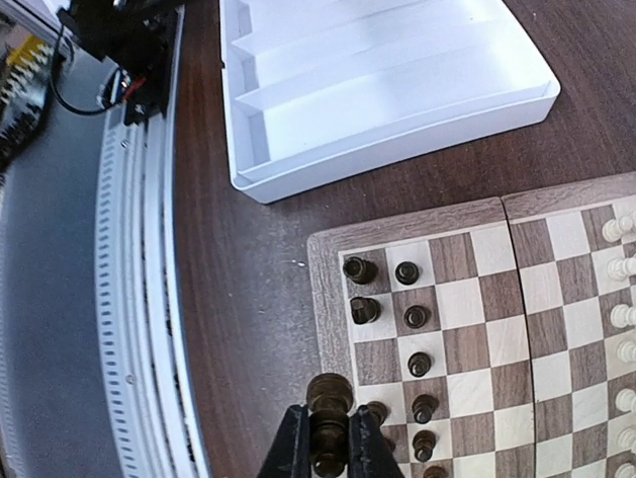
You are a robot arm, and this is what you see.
Which is the more faraway one, the surface at column 364, row 158 or the surface at column 477, row 247?
A. the surface at column 477, row 247
B. the surface at column 364, row 158
Answer: B
Now find how far the surface at column 430, row 35 is from the surface at column 145, row 156.
A. 159 mm
B. 110 mm
C. 333 mm
D. 230 mm
Answer: C
quick q: the surface at column 42, row 218 farther from cam than the surface at column 327, row 408?
A. Yes
B. No
Answer: A
Taking depth into account, what's the distance between the surface at column 327, row 408 and the surface at column 309, row 172?
A. 88 mm
B. 412 mm
C. 191 mm
Answer: C
